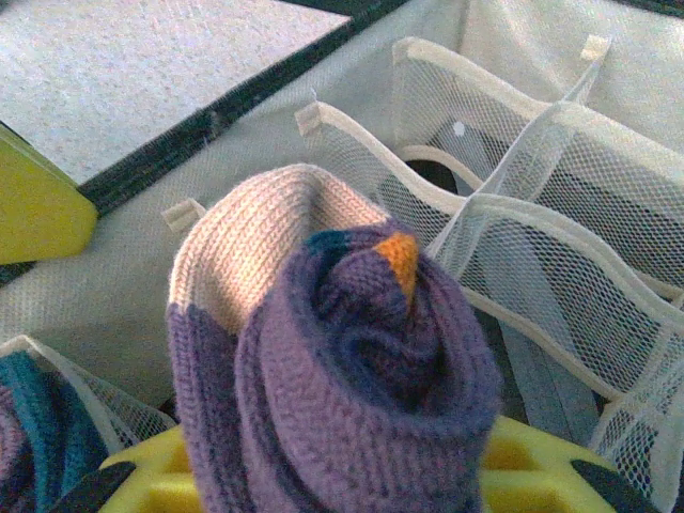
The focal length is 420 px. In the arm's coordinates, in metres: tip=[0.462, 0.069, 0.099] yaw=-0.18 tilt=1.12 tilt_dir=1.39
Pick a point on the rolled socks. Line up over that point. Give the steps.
Rolled socks: at (342, 374)
Going straight down, the gripper lands at: (349, 416)
Error right in the picture ≈ -0.001 m
Error up in the picture ≈ -0.007 m (as if seen from straight overhead; perspective puts the point's pixel above the landing spot)
Picture right, in the arm's axes = (cos(yaw), sin(yaw)) = (cos(-0.18), sin(-0.18)) = (0.984, -0.179)
Picture up, in the arm's axes = (-sin(yaw), cos(yaw)) = (0.179, 0.984)
Move = error right × picture right + error up × picture up = -0.001 × (0.984, -0.179) + (-0.007) × (0.179, 0.984) = (-0.002, -0.007) m
Target = tip + move = (0.462, 0.069) + (-0.002, -0.007) = (0.460, 0.062) m
Length of the move = √((-0.002)² + (-0.007)²) = 0.007 m
Lined up before the move (within 0.02 m)? 0.007 < 0.02, so yes
